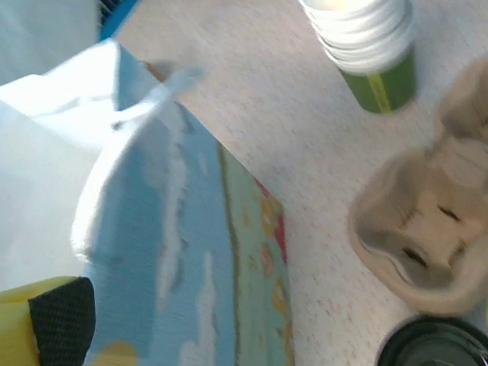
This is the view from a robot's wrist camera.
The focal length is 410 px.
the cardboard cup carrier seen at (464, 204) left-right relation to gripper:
Right.
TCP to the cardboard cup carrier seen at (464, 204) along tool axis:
0.188m.
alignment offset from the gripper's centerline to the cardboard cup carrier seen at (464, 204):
0.138m right / 0.103m down.
